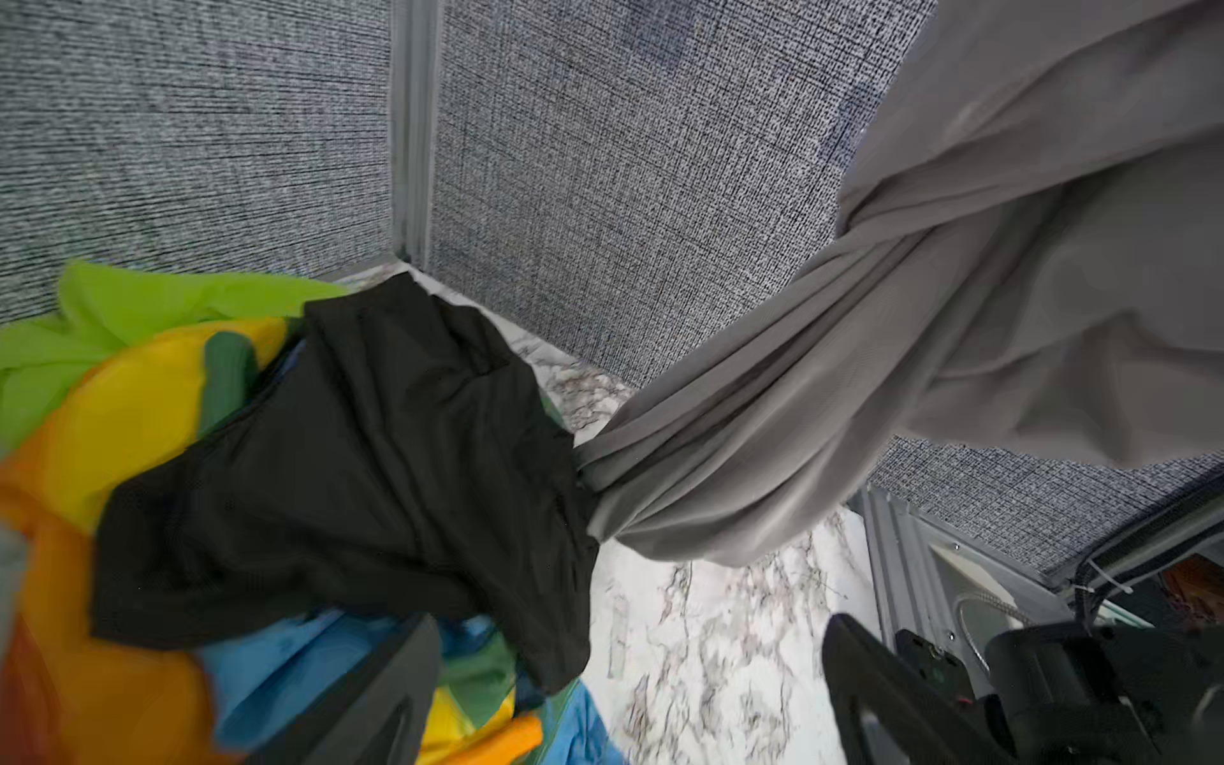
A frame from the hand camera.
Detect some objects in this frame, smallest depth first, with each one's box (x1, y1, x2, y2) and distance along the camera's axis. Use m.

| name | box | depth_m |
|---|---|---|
| blue cloth | [197, 610, 399, 752] | 0.180 |
| yellow cloth | [416, 688, 514, 765] | 0.187 |
| blue cloth | [438, 615, 497, 659] | 0.213 |
| black cloth | [92, 275, 598, 693] | 0.222 |
| blue cloth | [514, 662, 547, 716] | 0.225 |
| dark green cloth | [197, 332, 258, 436] | 0.242 |

